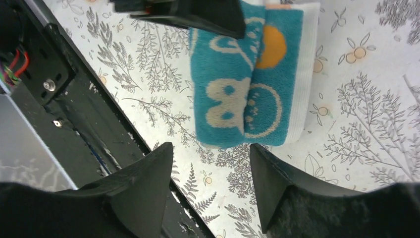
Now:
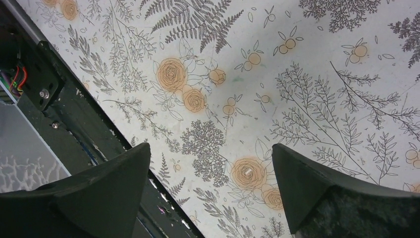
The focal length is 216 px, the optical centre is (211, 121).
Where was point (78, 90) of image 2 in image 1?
[92, 85]
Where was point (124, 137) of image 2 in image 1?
[145, 142]
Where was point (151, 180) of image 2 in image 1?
[173, 193]
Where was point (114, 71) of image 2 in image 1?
[141, 65]
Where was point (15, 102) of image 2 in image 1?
[8, 92]
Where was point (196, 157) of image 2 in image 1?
[232, 171]
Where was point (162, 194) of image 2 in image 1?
[185, 209]
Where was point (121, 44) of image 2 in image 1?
[153, 36]
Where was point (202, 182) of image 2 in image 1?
[237, 199]
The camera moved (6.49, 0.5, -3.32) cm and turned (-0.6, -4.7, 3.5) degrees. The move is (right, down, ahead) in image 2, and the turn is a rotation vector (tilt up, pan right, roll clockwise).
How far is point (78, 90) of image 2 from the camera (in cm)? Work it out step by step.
In image 1: (92, 85)
Lens distortion: small
Corrected for the turn = (92, 85) rotated by (0.6, 4.7, -3.5) degrees = (112, 91)
Disparity in x = 112 - 78 = 34 px
Pixels from centre = 112 - 211 = -99 px
Depth = (focal length * move right - pixels from centre * move ahead) / disparity = (216 * 6.49 - (-99) * (-3.32)) / 34 = (1401.84 - 328.68) / 34 = 1073.16 / 34 = 31.6 cm
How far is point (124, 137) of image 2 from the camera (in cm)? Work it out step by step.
In image 1: (145, 142)
Lens distortion: small
Corrected for the turn = (145, 142) rotated by (0.6, 4.7, -3.5) degrees = (165, 143)
Disparity in x = 165 - 124 = 41 px
Pixels from centre = 165 - 211 = -46 px
Depth = (focal length * move right - pixels from centre * move ahead) / disparity = (216 * 6.49 - (-46) * (-3.32)) / 41 = (1401.84 - 152.72) / 41 = 1249.12 / 41 = 30.5 cm
